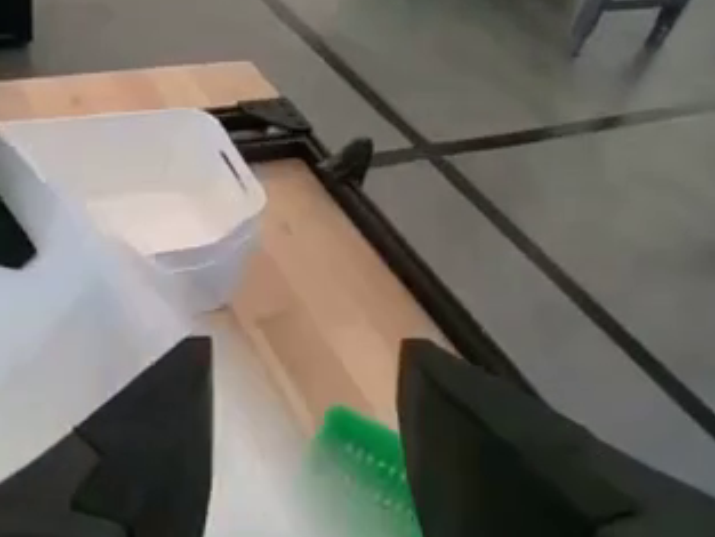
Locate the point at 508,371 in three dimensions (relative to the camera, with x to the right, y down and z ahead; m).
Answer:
(0.111, 0.078, 0.592)

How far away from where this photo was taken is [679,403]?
6.194 ft

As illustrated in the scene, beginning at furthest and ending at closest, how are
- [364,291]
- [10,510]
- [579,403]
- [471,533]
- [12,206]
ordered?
[579,403] > [364,291] > [12,206] > [471,533] > [10,510]

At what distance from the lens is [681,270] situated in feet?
7.659

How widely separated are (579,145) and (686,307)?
2.681 feet

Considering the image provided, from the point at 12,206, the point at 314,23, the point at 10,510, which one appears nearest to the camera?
the point at 10,510

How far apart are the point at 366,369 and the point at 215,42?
230.3 cm

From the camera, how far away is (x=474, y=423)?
81 millimetres

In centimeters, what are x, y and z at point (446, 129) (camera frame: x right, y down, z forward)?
(29.2, -48.3, 263.2)

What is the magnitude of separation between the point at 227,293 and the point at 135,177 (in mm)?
141

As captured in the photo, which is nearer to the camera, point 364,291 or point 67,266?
point 67,266

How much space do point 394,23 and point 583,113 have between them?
2.808 feet

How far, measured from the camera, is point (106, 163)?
23.43 inches

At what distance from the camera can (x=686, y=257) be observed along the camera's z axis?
7.889 ft

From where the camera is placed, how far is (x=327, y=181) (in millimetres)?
737

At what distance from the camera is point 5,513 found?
0.184ft

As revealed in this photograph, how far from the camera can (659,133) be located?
3013mm

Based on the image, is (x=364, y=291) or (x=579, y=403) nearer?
(x=364, y=291)

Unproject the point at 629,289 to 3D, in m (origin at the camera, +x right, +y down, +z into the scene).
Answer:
(0.733, 0.056, 2.195)

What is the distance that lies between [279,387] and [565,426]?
0.471 metres

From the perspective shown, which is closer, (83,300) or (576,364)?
(83,300)

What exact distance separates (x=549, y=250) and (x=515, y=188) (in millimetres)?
304

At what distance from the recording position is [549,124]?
2832 mm
